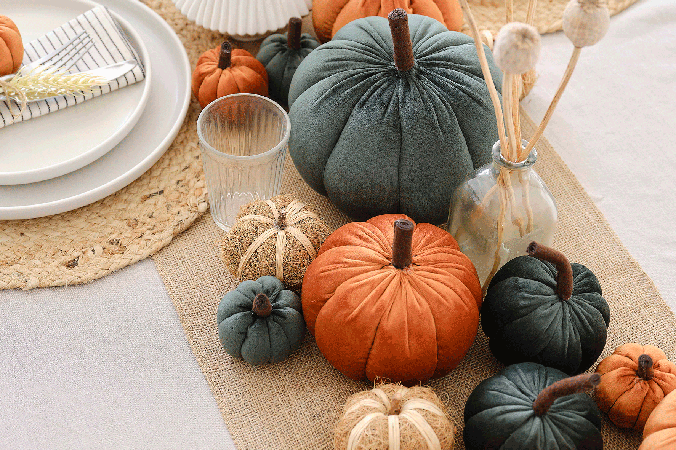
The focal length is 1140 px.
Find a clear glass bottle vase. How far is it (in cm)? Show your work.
Position in the image: (501, 213)
Opposite edges: (480, 283), (533, 149)
Span in pixels = sqrt((533 - 480)^2 + (283 - 149)^2) = 144 px
Physical span ≈ 11.4 cm
Depth = focal length * physical span / span in pixels = 1140 * 11.4 / 144 = 90.2 cm
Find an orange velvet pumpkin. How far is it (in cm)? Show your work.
Position in the image: (391, 300)
Opposite edges: (305, 273), (476, 326)
Span in pixels = sqrt((476 - 305)^2 + (326 - 273)^2) = 179 px
Physical span ≈ 13.6 cm
Depth = focal length * physical span / span in pixels = 1140 * 13.6 / 179 = 86.6 cm
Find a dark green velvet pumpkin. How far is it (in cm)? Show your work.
Position in the image: (391, 118)
Opposite edges: (292, 158), (500, 76)
Span in pixels = sqrt((500 - 292)^2 + (158 - 76)^2) = 224 px
Physical span ≈ 18.6 cm
Depth = focal length * physical span / span in pixels = 1140 * 18.6 / 224 = 94.7 cm
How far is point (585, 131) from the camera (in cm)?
108.5
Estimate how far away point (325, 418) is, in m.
0.89
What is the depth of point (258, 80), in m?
1.04
